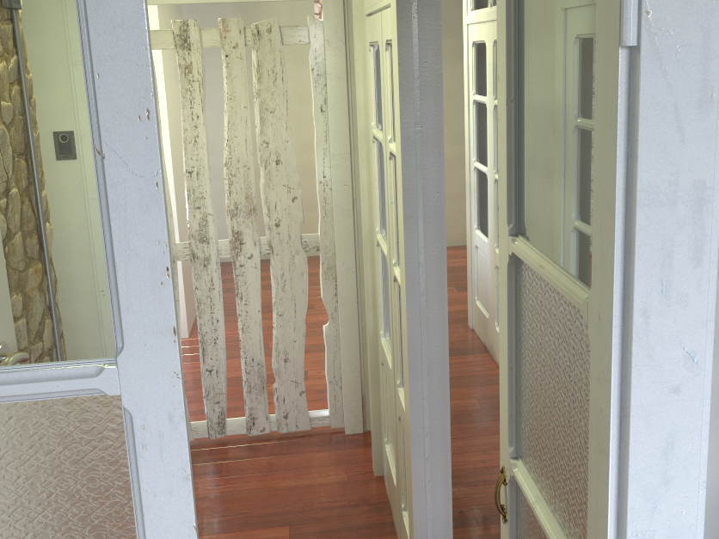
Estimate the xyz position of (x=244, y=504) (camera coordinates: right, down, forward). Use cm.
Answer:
(-50, 103, 348)

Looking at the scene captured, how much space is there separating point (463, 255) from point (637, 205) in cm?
638

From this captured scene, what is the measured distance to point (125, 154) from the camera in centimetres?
80

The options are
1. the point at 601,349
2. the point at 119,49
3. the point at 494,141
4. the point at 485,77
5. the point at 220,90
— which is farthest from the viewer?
the point at 220,90

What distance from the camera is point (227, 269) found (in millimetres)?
7130

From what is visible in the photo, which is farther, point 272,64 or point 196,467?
point 196,467

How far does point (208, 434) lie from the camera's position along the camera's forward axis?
402 cm

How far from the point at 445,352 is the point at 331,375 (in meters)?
1.86

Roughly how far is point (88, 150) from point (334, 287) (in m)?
3.06

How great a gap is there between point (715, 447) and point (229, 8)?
18.8 ft

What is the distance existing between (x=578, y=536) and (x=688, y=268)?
0.49 m

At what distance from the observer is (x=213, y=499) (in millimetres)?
3529

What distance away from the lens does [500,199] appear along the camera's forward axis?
4.50 feet

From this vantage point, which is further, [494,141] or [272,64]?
[494,141]

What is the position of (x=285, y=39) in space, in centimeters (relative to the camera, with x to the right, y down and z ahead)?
(-35, -108, 352)

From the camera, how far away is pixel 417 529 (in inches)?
92.1

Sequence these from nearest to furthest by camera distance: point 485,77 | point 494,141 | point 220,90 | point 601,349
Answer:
point 601,349 < point 494,141 < point 485,77 < point 220,90

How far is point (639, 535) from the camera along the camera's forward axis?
0.98 meters

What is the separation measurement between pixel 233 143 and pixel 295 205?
1.39 ft

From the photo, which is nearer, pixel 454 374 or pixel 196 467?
pixel 196 467

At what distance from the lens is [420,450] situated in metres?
2.27

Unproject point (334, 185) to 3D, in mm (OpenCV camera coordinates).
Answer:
(-118, -407, 3665)

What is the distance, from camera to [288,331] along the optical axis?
12.8 feet
